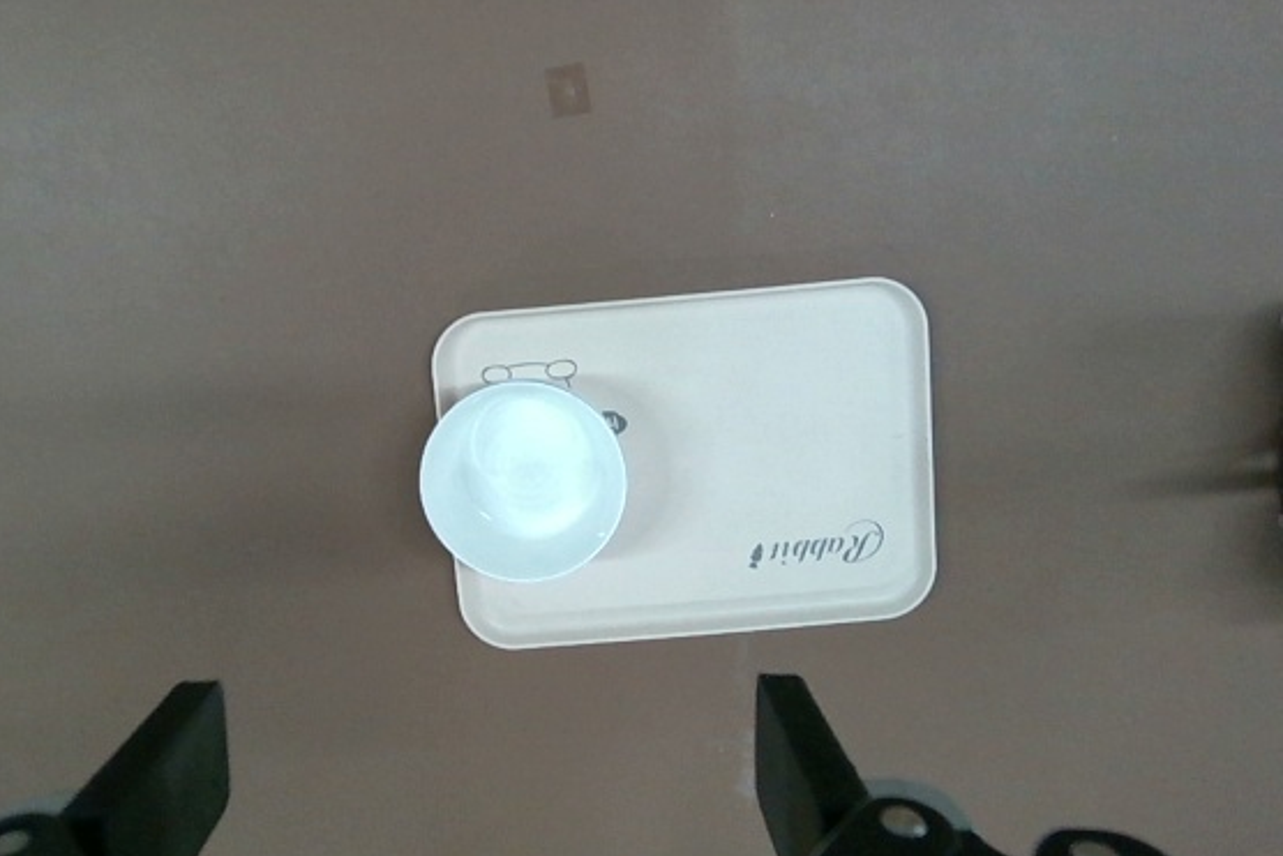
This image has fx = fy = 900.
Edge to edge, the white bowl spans 118 mm.
